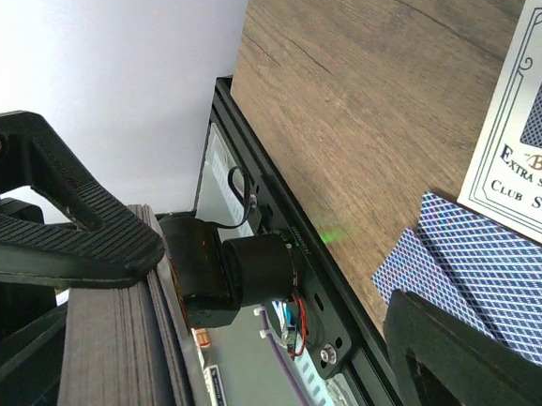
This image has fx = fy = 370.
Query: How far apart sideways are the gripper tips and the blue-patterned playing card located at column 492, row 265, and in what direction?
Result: 119 millimeters right
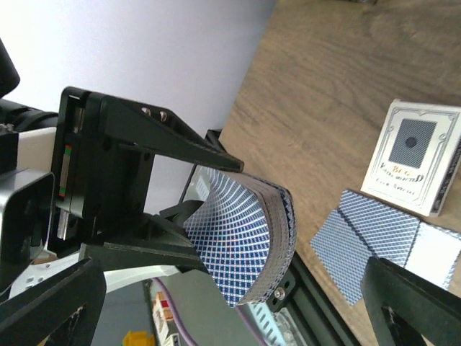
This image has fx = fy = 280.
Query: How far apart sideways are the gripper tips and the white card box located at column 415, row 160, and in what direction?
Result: 156 millimeters right
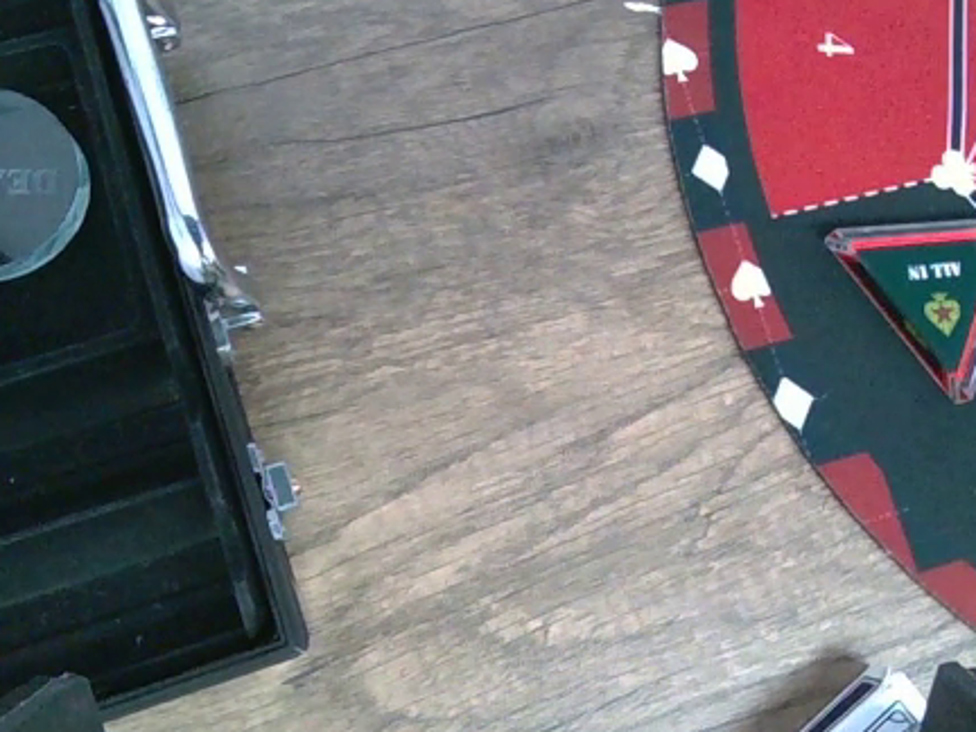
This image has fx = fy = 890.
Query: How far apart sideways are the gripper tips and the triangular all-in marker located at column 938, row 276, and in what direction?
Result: 143 millimeters right
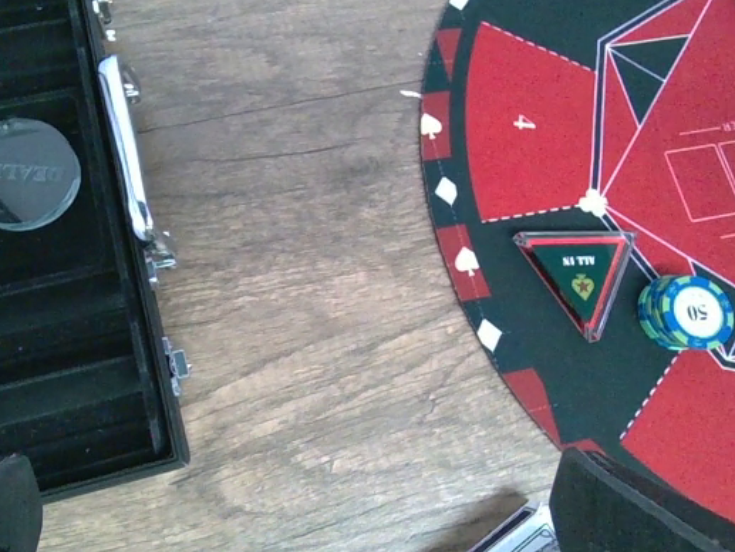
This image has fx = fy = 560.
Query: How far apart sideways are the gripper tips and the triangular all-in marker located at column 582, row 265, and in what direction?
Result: 160 millimeters right
